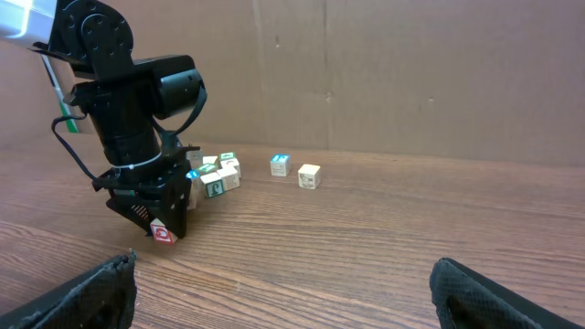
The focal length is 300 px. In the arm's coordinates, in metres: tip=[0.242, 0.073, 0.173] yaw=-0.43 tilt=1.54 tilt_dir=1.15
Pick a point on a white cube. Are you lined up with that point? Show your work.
White cube: at (309, 172)
Where the gripper would land if it went straight down: below the picture
Offset right in the picture ~ 0.018 m
Offset up in the picture ~ 0.366 m
Picture right, in the arm's axes = (cos(yaw), sin(yaw)) = (cos(-0.43), sin(-0.43)) = (0.909, -0.417)
Picture up, in the arm's axes = (-sin(yaw), cos(yaw)) = (0.417, 0.909)
Move = offset right * picture right + offset up * picture up = 0.018 * (0.909, -0.417) + 0.366 * (0.417, 0.909) = (0.169, 0.325) m
New position = tip + move = (0.242, 0.073) + (0.169, 0.325) = (0.411, 0.398) m
Distance to move = sqrt(0.169**2 + 0.325**2) = 0.366 m
Lined up (within 0.02 m)? 0.366 >= 0.02, so no
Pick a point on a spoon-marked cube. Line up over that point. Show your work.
Spoon-marked cube: at (212, 181)
Where the gripper would land if it went straight down: below the picture
Offset right in the picture ~ -0.144 m
Offset up in the picture ~ 0.359 m
Picture right, in the arm's axes = (cos(yaw), sin(yaw)) = (cos(-0.43), sin(-0.43)) = (0.909, -0.417)
Picture up, in the arm's axes = (-sin(yaw), cos(yaw)) = (0.417, 0.909)
Move = offset right * picture right + offset up * picture up = -0.144 * (0.909, -0.417) + 0.359 * (0.417, 0.909) = (0.019, 0.386) m
New position = tip + move = (0.242, 0.073) + (0.019, 0.386) = (0.261, 0.459) m
Distance to move = sqrt(0.019**2 + 0.386**2) = 0.386 m
Already lined up (within 0.02 m)? 0.386 >= 0.02, so no
